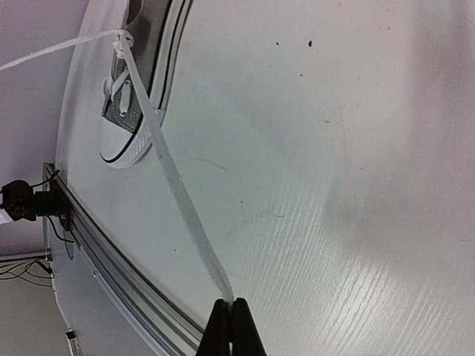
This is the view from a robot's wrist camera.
how far ahead along the gripper direction is the shoe near x=154, y=22
(in m) Number only. Answer: 0.226
Please say whether the shoe near x=154, y=22 lies to the right of the robot's hand. Return a boolean. Answer: False
The shoe near x=154, y=22 relative to the end effector axis, up/down, as seen from the wrist camera, in m? Number only. Positive means down. Answer: -0.136
